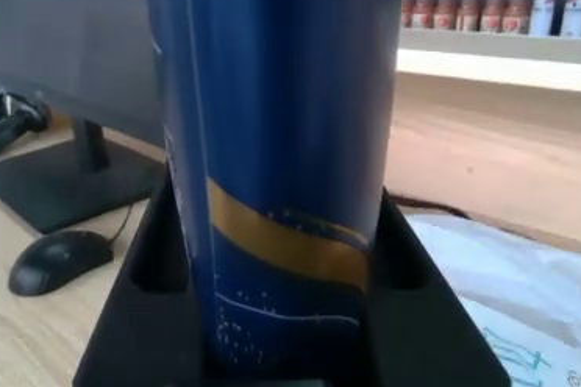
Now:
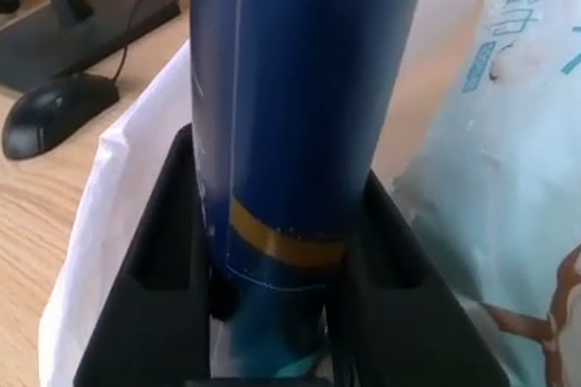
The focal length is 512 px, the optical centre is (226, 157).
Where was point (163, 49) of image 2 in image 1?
hidden
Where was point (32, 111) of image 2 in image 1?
[42, 257]
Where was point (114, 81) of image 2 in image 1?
[112, 243]
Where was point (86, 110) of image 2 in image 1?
[85, 263]
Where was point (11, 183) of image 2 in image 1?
[11, 317]
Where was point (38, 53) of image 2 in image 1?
[54, 192]
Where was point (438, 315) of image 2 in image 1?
on the gripper
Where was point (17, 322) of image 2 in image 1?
out of view
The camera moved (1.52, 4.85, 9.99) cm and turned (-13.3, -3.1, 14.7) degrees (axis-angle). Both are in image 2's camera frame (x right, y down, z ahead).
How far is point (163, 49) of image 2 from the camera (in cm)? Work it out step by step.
In image 1: hidden, so can't triangulate
Depth by eye ~ 43.9 cm
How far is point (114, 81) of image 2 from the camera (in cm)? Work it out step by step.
In image 1: (112, 243)
Lens distortion: small
Corrected for the turn = (112, 243) rotated by (13.3, 3.1, -14.7) degrees = (152, 146)
Disparity in y = 146 - 81 = 65 px
Pixels from centre = 146 - 157 = -11 px
Depth = (focal length * move down - pixels from centre * move ahead) / disparity = (512 * 4.85 - (-11) * 9.99) / 65 = (2483.2 - (-109.89)) / 65 = 2593.09 / 65 = 39.9 cm
